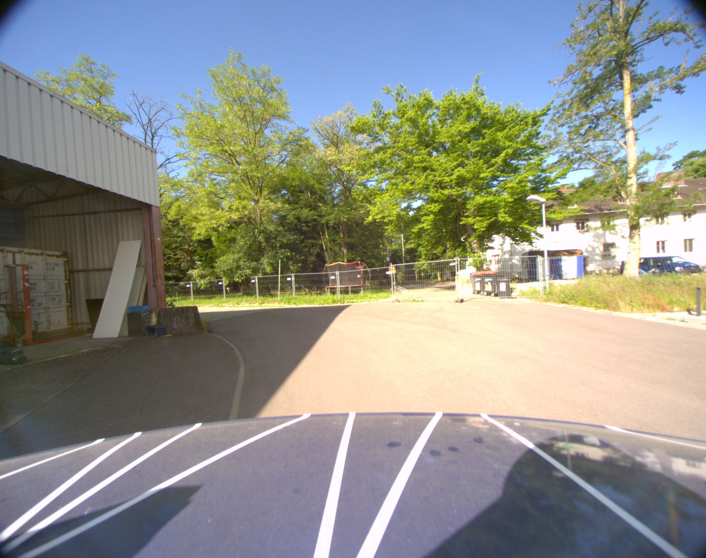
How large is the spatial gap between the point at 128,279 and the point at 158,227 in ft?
5.83

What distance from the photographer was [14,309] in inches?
253

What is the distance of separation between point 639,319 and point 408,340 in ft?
22.5

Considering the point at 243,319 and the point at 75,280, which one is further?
the point at 243,319

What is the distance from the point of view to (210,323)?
1105 cm

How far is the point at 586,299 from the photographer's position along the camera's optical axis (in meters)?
9.22

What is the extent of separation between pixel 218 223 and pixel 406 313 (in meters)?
11.9

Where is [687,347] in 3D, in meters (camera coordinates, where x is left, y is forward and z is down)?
(-6.65, 5.07, 1.36)

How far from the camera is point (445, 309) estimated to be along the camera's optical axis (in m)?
11.7

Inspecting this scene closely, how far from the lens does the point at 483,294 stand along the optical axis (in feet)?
49.4

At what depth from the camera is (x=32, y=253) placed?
827 centimetres

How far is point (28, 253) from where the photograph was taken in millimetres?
8207

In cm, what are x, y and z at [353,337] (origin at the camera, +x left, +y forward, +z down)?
(0, 726, 167)

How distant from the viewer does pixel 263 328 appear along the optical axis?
912 centimetres

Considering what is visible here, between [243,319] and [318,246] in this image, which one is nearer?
[243,319]

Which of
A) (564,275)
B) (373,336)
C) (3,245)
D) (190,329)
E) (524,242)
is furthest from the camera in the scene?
(564,275)

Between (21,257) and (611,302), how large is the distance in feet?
56.1

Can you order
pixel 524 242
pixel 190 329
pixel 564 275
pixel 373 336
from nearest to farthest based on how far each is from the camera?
pixel 373 336
pixel 190 329
pixel 524 242
pixel 564 275

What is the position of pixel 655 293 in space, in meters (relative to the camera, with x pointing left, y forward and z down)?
(-10.35, 8.77, 0.51)

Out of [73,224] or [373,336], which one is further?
[73,224]

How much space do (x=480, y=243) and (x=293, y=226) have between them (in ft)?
78.3

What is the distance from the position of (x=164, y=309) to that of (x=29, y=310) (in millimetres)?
2896

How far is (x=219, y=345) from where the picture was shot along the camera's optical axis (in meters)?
7.11
